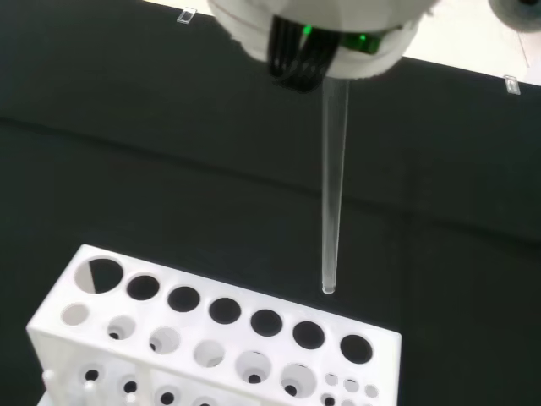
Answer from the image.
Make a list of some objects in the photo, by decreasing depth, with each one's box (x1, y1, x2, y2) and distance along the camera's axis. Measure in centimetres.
1. clear plastic clip: [177, 8, 197, 24], 79.6 cm
2. clear plastic clip: [504, 75, 521, 95], 77.0 cm

